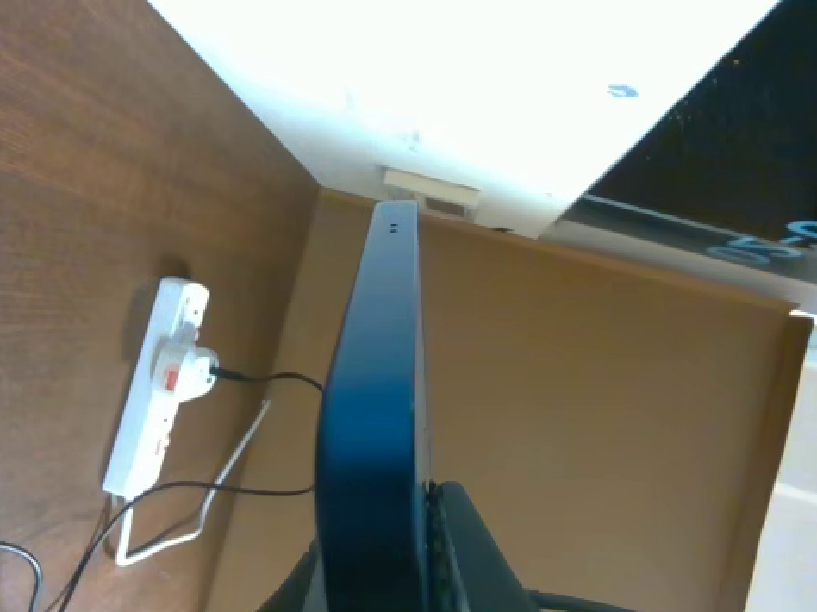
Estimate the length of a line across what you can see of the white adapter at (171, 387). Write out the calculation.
Physical size: about 20.7 cm
Edges: (142, 492), (200, 284)
Size in pixels = sqrt((200 - 142)^2 + (492 - 284)^2) = 216 px
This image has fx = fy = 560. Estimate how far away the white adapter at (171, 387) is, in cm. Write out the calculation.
Depth = focal length * physical size / size in pixels = 560 * 20.7 / 216 = 53.7 cm
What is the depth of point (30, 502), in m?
0.41
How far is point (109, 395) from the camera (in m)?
0.48
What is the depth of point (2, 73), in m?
0.30
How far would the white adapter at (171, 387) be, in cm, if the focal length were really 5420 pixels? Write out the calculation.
Depth = focal length * physical size / size in pixels = 5420 * 20.7 / 216 = 519.4 cm
